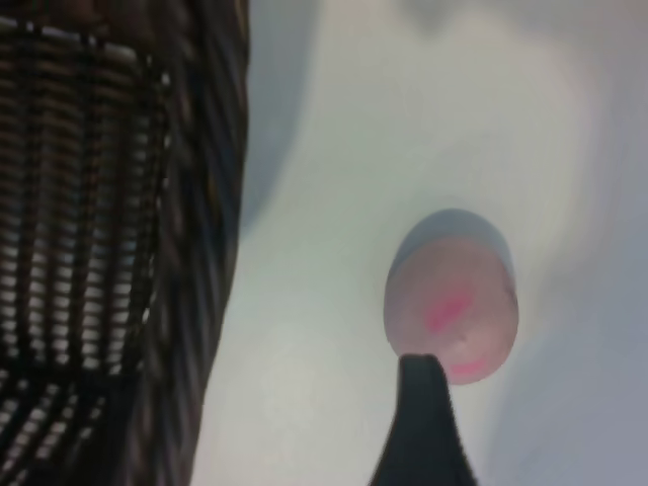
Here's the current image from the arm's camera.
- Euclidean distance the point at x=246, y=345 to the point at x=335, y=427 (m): 0.068
